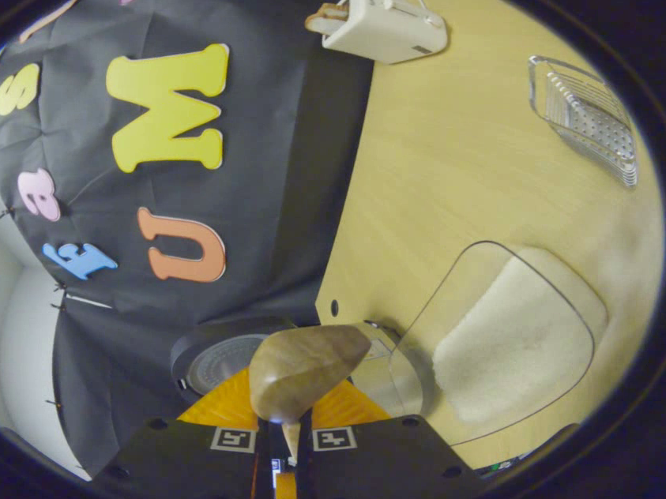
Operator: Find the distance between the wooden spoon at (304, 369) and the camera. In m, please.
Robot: about 0.076 m
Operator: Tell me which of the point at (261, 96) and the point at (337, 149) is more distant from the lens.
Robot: the point at (337, 149)
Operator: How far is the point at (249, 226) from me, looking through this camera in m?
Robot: about 0.712 m
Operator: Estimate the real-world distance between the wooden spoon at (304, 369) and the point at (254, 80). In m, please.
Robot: about 0.613 m
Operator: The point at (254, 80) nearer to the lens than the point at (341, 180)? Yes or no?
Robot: yes
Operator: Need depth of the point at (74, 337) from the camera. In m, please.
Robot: about 0.555 m
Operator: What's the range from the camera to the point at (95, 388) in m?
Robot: about 0.572 m
